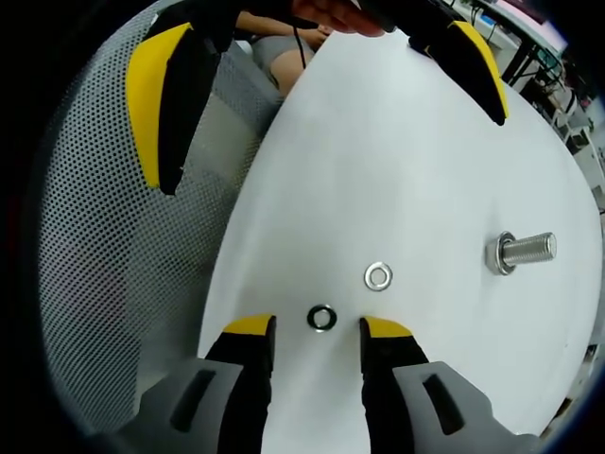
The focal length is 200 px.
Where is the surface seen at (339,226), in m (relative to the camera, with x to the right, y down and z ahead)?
(0.021, -0.004, 0.137)

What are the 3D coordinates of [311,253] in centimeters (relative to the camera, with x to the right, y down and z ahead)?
(0.2, 1.4, 13.5)

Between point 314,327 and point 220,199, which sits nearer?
point 314,327

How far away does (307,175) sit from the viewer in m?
0.146

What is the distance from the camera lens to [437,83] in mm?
157

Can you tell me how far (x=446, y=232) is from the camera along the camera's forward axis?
128 millimetres

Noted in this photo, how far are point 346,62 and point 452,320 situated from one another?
280mm

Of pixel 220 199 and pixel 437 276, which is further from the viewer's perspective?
pixel 220 199

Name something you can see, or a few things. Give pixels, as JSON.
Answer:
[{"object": "mesh chair seat", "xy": [114, 285]}]

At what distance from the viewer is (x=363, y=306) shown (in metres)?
0.125

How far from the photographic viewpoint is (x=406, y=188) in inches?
5.39

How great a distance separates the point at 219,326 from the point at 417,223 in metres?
0.167

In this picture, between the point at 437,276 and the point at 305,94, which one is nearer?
the point at 437,276

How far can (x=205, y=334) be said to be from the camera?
13.1cm

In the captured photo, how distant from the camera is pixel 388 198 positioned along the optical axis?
0.137 m

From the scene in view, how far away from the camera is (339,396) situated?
0.112 metres

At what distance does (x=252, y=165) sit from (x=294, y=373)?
16.4 cm

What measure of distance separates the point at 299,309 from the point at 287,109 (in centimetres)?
17.0
